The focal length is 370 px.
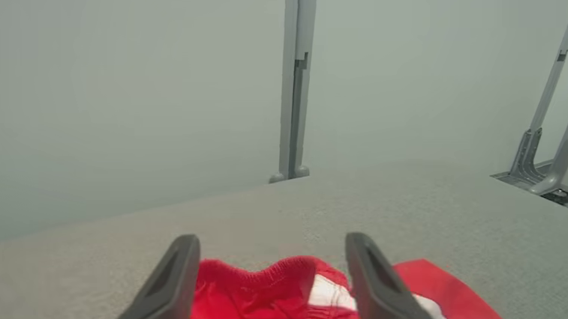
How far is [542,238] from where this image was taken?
422 millimetres

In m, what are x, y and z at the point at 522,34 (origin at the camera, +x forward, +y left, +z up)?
(1.094, -0.686, 0.358)

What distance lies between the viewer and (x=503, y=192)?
1.769 ft

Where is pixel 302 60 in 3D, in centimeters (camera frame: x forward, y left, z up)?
(79.8, -4.0, 20.6)

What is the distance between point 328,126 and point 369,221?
0.498 meters

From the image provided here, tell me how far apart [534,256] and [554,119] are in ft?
3.635

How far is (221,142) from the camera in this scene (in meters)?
0.769

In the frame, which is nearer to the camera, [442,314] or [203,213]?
[442,314]

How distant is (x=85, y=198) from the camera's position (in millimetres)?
668

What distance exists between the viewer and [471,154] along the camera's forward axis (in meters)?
1.207

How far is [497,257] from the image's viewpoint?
37.7 centimetres

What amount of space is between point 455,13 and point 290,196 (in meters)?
0.747

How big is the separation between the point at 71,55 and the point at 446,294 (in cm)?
61.2

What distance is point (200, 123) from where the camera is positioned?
0.732 meters

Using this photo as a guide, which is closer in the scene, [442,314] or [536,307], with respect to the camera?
[442,314]

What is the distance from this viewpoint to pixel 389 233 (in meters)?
0.403

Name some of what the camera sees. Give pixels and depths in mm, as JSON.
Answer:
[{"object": "elastic waistband", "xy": [279, 276], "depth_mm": 261}]

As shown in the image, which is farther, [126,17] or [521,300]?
[126,17]
